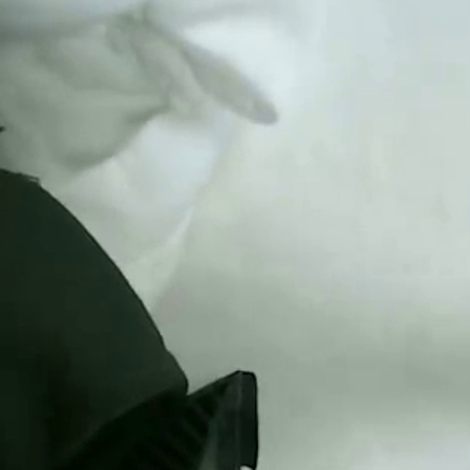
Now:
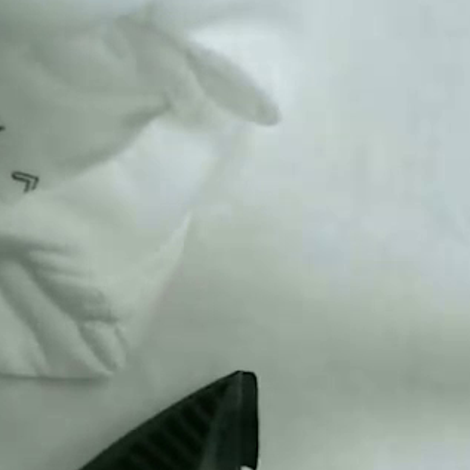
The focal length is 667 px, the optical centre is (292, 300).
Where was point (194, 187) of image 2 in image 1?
[193, 186]
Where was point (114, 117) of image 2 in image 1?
[113, 117]
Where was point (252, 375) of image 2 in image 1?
[252, 375]
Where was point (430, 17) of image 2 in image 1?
[429, 15]
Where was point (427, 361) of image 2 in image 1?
[426, 360]
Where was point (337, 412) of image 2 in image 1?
[335, 412]
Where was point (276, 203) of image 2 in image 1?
[274, 202]
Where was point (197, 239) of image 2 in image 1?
[195, 238]
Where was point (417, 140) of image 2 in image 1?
[415, 138]
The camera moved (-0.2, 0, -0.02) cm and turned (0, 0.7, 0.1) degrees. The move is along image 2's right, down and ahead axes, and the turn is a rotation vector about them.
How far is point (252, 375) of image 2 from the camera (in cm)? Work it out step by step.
In image 1: (252, 375)
Lens distortion: small
With the camera's turn undone = (252, 375) rotated by (0, -0.7, -0.1) degrees = (244, 375)
Disparity in x = 244 − 252 = -8 px, too small to triangulate
Depth by eye ≈ 12.6 cm
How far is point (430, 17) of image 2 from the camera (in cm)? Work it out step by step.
In image 1: (429, 15)
Lens distortion: small
With the camera's turn undone = (429, 15) rotated by (0, -0.7, -0.1) degrees = (420, 15)
Disparity in x = 420 − 430 = -10 px
Pixels from centre = 420 − 292 = 128 px
Depth = (focal length × move right − pixels from centre × move ahead) / disparity = (667 × (-0.2) − 128 × (-0.02)) / (-10) = (-133.4 − (-2.56)) / (-10) = -130.84 / (-10) = 13.1 cm
